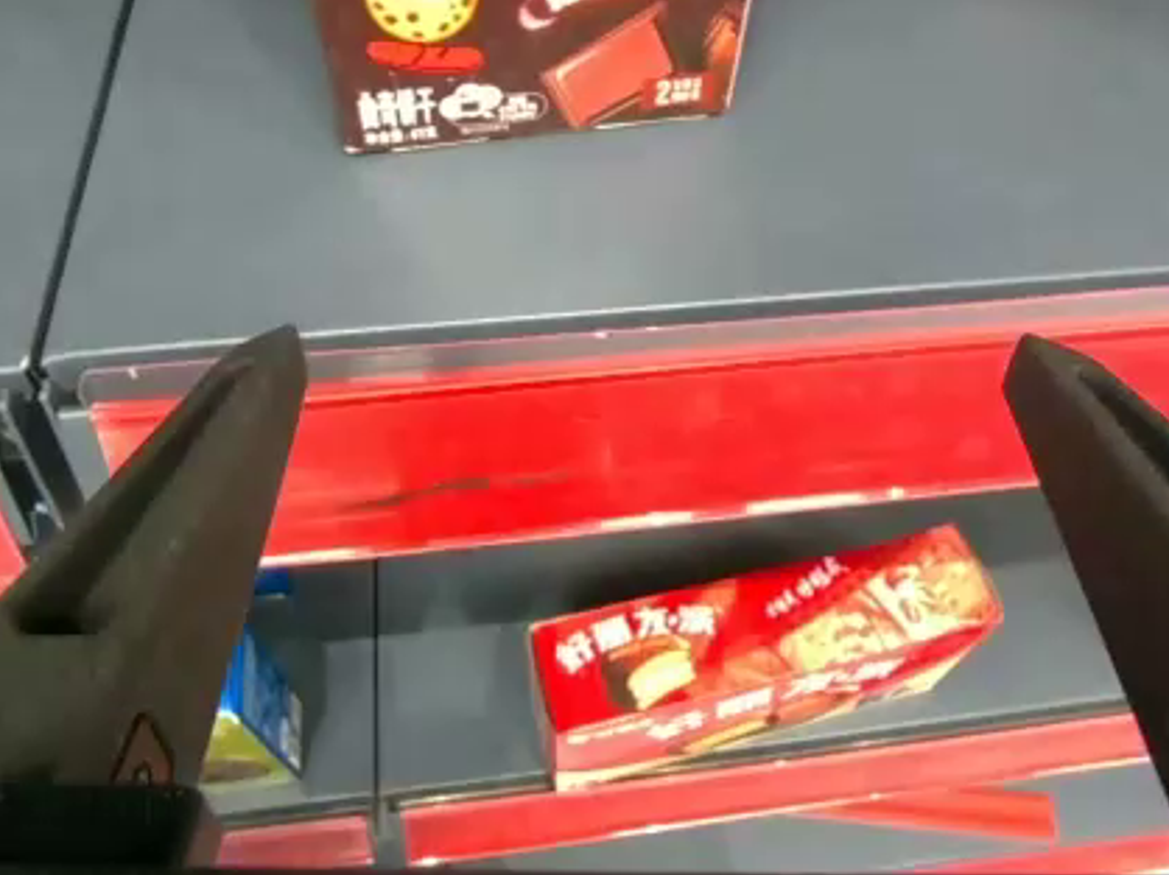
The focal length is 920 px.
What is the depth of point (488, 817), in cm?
52.4
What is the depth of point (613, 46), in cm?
19.8
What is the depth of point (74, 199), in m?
0.204
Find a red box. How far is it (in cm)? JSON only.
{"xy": [764, 655], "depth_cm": 46.7}
